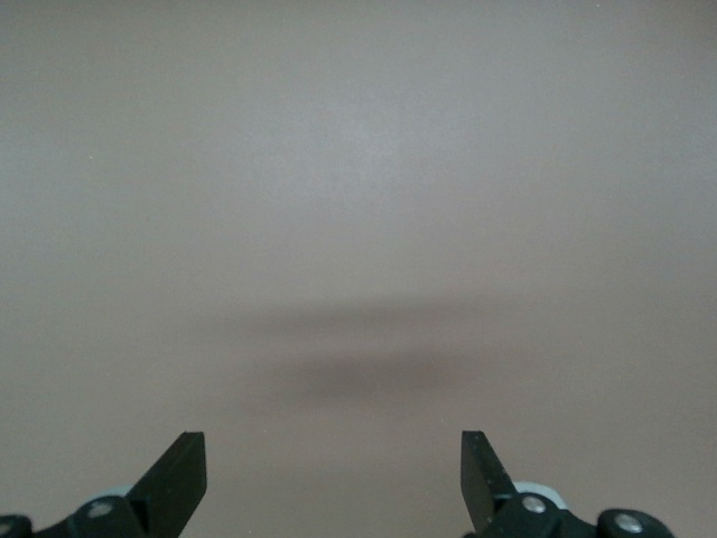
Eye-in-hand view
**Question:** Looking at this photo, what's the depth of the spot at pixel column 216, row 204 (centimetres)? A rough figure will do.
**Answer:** About 54 centimetres from the camera.

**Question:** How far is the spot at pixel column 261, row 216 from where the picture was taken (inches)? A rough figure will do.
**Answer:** Roughly 21 inches.

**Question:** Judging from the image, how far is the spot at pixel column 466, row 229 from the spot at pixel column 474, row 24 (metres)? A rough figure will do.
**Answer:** I'd say 0.24 metres.

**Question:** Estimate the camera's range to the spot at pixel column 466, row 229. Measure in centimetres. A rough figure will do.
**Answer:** Roughly 54 centimetres from the viewpoint.

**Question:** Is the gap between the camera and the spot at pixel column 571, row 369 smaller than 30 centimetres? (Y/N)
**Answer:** N

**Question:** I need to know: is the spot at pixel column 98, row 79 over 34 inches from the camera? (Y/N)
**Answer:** N

